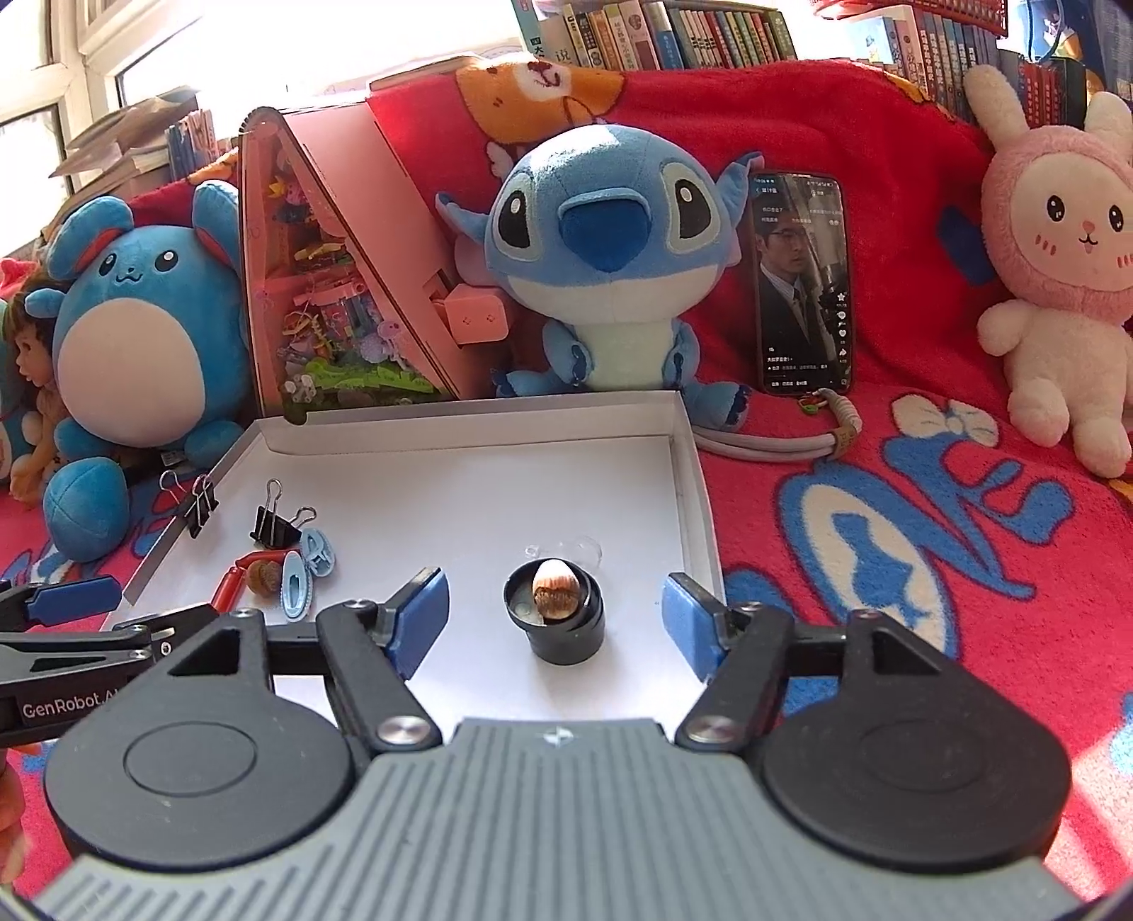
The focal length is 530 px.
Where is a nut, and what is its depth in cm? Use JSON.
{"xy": [556, 589], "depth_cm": 18.7}
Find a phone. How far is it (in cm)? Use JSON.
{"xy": [796, 253], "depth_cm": 32.8}
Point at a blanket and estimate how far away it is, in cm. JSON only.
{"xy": [961, 529], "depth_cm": 22.6}
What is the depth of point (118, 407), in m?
0.293
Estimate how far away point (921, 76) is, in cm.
26.2
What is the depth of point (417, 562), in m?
0.260
